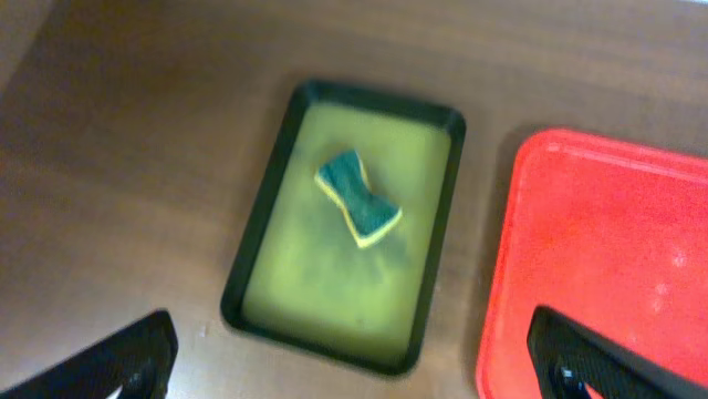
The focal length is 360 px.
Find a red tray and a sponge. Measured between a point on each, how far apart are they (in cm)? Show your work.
Red tray: at (603, 258), depth ≈ 36.1 cm
Sponge: at (372, 214), depth ≈ 35.6 cm
Offset across the image ≈ 23.9 cm
Depth offset = 36.1 − 35.6 = 0.5 cm
Total distance = √(offset across the image² + depth offset²) = √(23.9² + 0.5²) = 23.9 cm
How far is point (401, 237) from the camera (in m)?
0.38
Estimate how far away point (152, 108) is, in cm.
43.9
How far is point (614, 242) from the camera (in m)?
0.36
